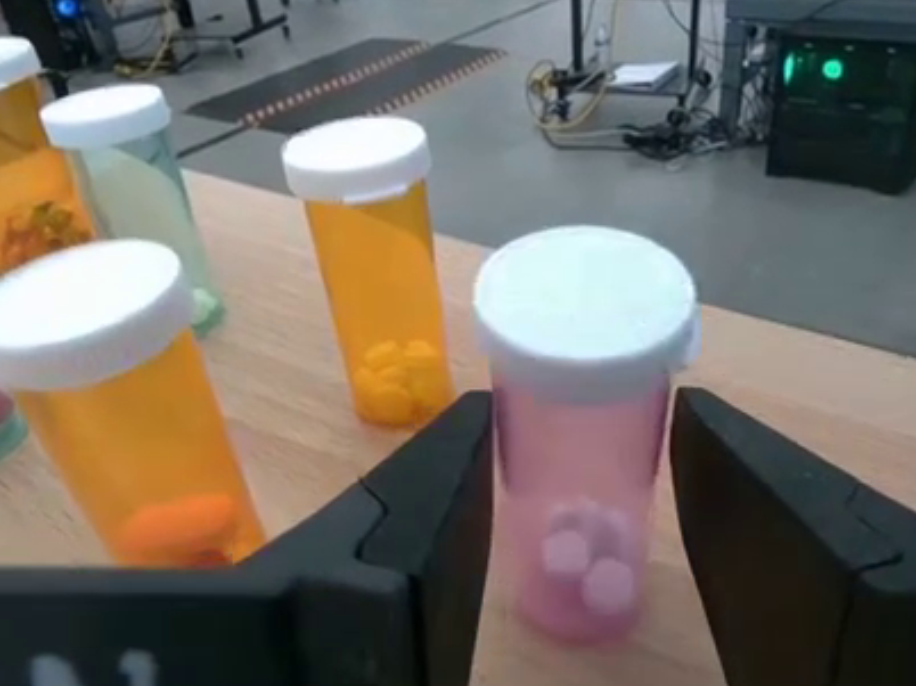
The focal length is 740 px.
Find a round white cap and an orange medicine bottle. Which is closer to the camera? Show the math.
Round white cap: pixel (356, 158), depth ~ 13.4 cm
Orange medicine bottle: pixel (78, 327), depth ~ 9.2 cm
Compare the depths: 9.2 < 13.4
Closer: orange medicine bottle
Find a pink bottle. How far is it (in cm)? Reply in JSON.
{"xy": [584, 290], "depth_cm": 9.5}
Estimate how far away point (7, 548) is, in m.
0.140
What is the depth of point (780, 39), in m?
2.437
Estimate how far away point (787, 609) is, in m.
0.069
